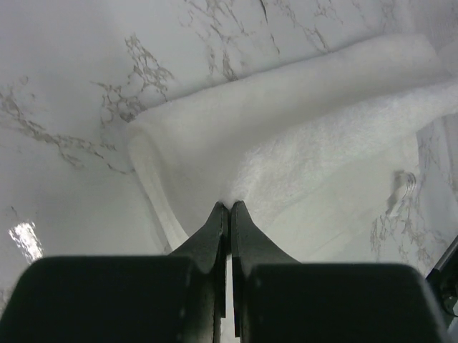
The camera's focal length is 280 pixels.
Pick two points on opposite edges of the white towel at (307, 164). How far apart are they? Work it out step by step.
True span ≈ 21.4 cm
Edge pixels: (278, 69), (329, 236)
Span in the image = √((329 - 278)² + (236 - 69)²) = 175 px
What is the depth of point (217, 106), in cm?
26.7
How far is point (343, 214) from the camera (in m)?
0.372
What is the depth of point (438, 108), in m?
0.262
